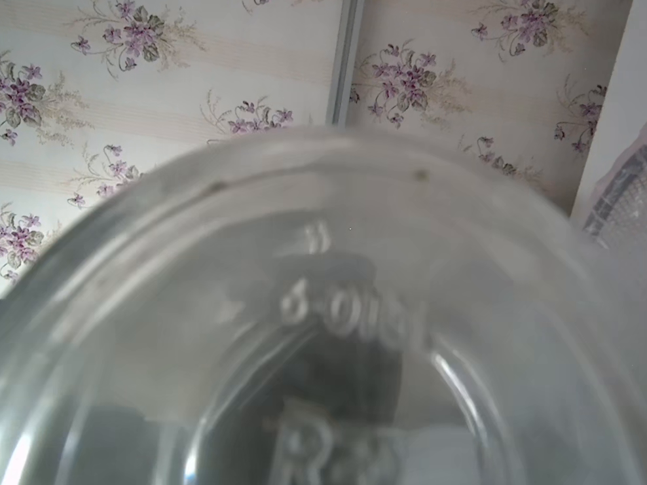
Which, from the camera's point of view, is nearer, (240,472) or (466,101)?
(240,472)

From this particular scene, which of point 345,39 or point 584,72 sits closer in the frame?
point 345,39

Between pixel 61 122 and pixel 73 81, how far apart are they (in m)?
0.06

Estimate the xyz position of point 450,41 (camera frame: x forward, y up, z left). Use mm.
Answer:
(633, 284, -192)

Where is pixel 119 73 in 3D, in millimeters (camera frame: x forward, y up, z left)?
(620, 230, 296)

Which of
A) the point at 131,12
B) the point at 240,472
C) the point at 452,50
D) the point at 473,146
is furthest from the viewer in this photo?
the point at 473,146

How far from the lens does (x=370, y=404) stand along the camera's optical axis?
0.10 meters

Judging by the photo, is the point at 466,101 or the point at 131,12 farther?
the point at 466,101

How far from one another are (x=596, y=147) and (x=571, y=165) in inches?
3.44

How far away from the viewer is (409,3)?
24.01 inches

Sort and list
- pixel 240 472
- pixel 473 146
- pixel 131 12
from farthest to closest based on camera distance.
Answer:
1. pixel 473 146
2. pixel 131 12
3. pixel 240 472

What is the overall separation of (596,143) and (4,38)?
855 mm

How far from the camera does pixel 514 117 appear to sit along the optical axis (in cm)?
68.0

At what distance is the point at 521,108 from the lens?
676 mm

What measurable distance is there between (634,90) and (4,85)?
871 millimetres

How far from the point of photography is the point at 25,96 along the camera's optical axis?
62.1cm

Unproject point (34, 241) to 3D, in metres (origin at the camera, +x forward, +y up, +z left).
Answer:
(0.701, 0.005, 0.454)

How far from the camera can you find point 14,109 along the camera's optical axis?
626 mm

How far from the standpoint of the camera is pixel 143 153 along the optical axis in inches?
26.21

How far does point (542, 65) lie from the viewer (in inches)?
25.72

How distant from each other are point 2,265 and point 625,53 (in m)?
0.98

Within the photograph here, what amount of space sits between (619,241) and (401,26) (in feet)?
1.57

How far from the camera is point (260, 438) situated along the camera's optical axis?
3.72 inches
